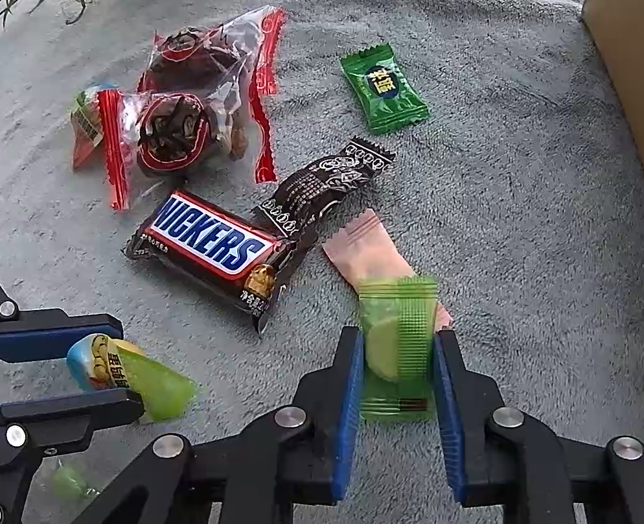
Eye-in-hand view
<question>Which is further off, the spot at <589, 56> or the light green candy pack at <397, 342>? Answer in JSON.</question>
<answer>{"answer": "spot at <589, 56>"}</answer>
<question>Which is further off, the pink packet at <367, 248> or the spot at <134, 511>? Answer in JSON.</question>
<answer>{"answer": "pink packet at <367, 248>"}</answer>
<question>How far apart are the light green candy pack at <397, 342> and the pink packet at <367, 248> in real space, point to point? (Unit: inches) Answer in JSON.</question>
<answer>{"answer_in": 1.4}</answer>
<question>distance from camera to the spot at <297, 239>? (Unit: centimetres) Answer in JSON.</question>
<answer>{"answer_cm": 13.1}</answer>
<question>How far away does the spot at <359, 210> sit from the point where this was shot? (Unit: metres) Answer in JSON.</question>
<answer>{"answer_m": 0.145}</answer>
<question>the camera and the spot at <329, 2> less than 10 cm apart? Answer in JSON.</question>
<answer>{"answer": false}</answer>
